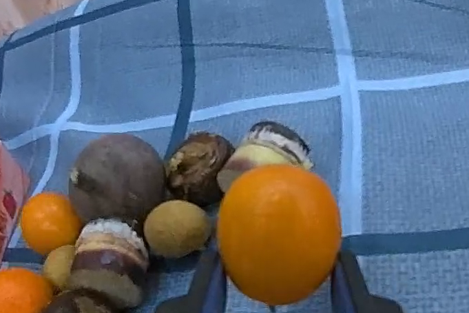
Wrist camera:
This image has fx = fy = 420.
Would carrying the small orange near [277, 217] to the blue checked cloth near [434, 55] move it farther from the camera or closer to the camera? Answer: Farther.
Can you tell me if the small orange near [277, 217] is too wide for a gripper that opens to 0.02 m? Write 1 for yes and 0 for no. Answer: 1
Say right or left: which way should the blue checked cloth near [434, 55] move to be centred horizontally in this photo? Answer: Left.
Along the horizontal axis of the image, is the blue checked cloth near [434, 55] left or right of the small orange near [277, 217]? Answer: Right.
